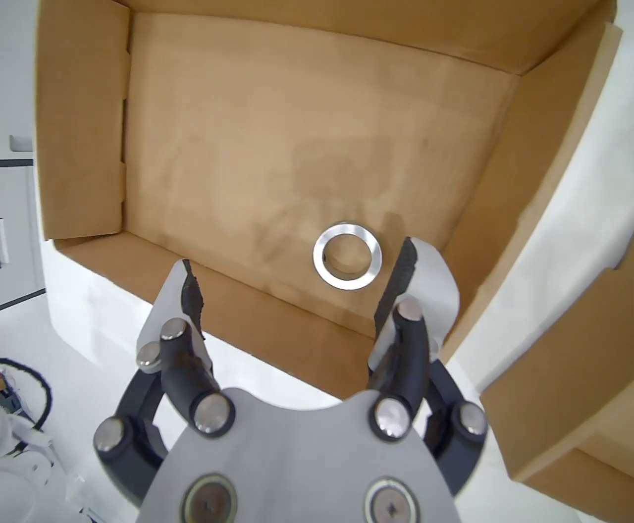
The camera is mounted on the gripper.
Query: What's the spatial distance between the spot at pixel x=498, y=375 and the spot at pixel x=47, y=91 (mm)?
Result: 410
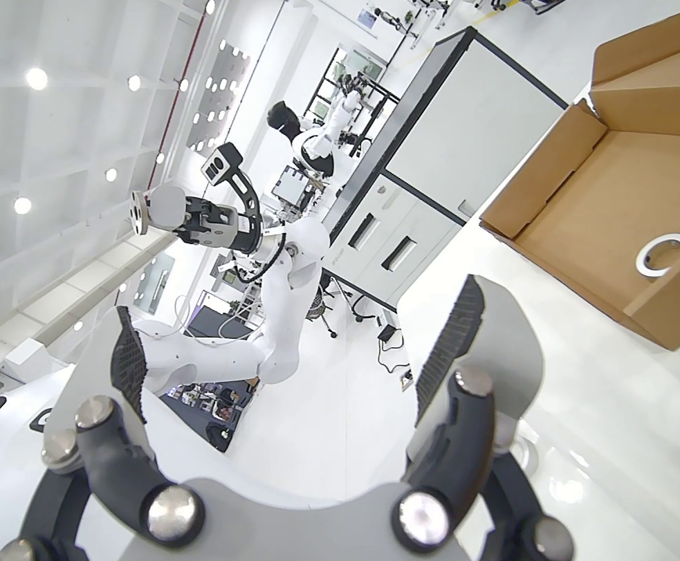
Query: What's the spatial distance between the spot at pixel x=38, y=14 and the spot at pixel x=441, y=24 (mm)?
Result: 4615
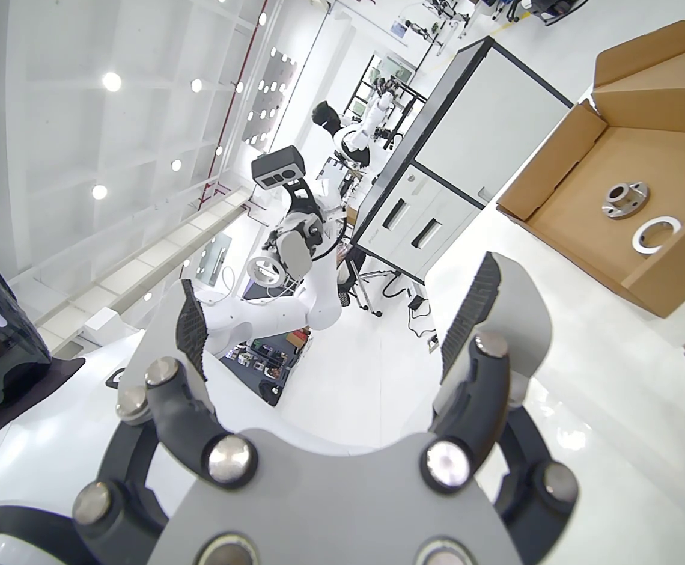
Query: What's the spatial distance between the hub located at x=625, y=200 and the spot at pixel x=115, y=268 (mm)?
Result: 6509
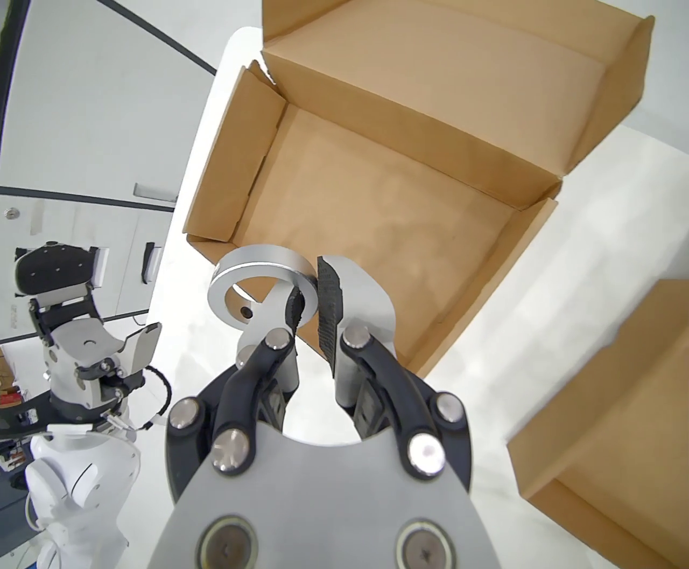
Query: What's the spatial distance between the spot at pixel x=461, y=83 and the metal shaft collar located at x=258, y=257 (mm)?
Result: 235
